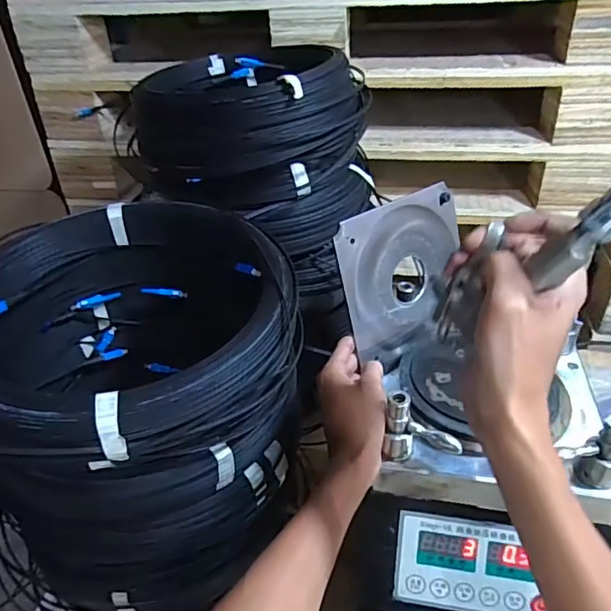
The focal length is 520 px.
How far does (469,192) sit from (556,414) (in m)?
0.63

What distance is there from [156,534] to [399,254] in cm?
35.1

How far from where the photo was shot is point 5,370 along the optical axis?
1.686ft

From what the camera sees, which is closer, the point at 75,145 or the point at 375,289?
the point at 375,289

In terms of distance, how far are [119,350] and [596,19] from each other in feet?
2.74

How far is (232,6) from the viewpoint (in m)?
0.90

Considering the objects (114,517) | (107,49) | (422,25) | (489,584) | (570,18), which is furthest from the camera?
(422,25)

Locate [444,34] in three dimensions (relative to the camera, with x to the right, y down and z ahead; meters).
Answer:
(0.332, -0.645, 1.245)

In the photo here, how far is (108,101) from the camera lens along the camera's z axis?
100.7 cm

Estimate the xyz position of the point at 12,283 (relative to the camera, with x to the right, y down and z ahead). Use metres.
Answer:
(-0.285, -0.022, 0.510)

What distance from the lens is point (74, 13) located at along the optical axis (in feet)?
3.03

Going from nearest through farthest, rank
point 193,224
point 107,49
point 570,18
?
point 193,224, point 570,18, point 107,49

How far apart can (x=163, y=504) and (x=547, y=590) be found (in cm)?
29.7

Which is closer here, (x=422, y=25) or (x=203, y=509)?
(x=203, y=509)

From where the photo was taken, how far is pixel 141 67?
1.07m

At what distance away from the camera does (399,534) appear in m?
0.49

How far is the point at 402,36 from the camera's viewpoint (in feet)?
4.20

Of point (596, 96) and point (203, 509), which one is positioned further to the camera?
point (596, 96)

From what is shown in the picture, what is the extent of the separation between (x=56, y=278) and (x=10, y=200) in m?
1.27

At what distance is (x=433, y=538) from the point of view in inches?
19.24

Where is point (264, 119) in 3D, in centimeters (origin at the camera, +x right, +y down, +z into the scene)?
(-4.9, -22.1, 62.1)

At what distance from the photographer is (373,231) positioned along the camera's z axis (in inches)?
20.81

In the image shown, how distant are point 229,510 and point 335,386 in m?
0.15
